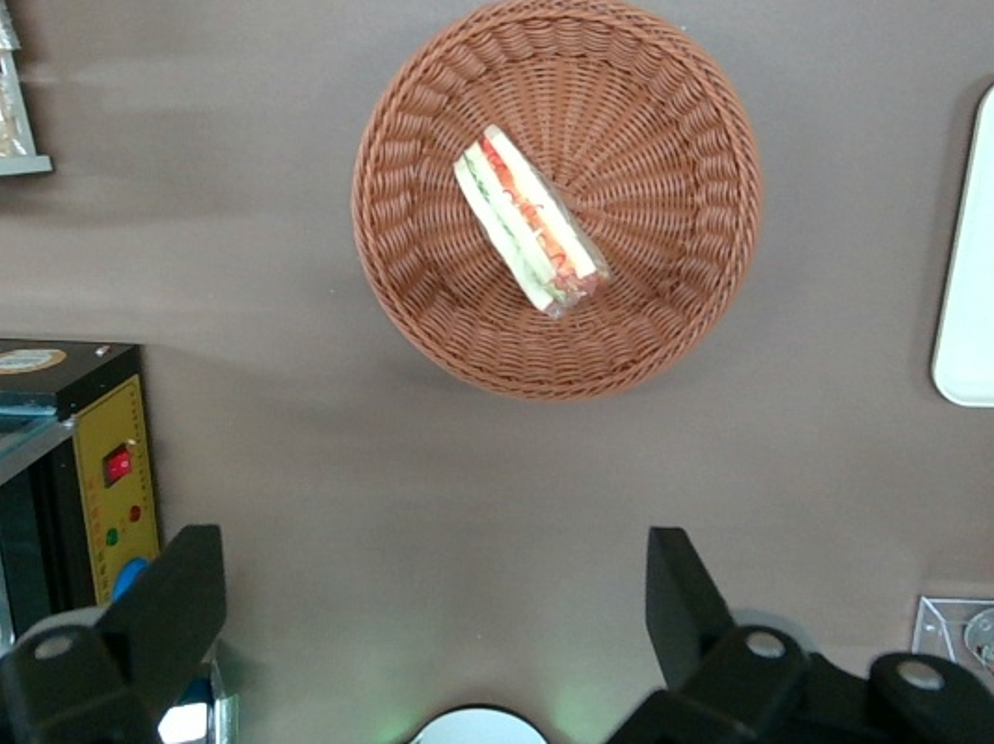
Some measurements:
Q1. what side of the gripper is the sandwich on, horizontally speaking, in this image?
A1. right

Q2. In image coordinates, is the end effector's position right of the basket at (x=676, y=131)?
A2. no

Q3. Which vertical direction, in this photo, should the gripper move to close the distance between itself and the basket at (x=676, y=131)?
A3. up

